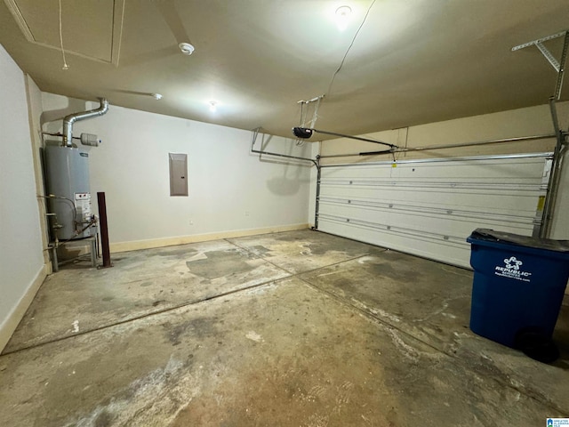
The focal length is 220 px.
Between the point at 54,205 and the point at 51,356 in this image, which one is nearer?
the point at 51,356

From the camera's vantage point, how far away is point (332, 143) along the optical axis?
626 centimetres

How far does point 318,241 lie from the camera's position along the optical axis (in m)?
5.47

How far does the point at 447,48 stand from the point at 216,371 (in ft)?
10.7

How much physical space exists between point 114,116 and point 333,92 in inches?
148

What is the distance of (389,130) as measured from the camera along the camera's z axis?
490 cm

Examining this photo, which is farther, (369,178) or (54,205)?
(369,178)

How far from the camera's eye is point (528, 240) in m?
1.92

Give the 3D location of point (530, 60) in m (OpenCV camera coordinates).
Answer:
(2.33, -1.45, 2.12)

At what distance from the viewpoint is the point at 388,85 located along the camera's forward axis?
109 inches

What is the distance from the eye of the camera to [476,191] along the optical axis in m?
3.79

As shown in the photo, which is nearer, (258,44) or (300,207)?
(258,44)

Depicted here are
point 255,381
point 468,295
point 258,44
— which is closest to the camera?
point 255,381

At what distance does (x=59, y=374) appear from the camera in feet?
5.02

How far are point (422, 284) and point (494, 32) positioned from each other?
9.20 feet

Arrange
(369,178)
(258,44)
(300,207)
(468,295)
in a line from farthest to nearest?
(300,207)
(369,178)
(468,295)
(258,44)

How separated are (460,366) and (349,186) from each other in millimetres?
4516

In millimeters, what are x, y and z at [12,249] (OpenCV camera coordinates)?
(-2478, 329, 2045)

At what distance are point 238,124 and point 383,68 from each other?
130 inches

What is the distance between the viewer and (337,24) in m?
1.74

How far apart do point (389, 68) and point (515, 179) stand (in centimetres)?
283

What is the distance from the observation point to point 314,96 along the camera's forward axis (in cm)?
316

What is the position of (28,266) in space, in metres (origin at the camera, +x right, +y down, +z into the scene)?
(-2.75, 0.57, 2.41)
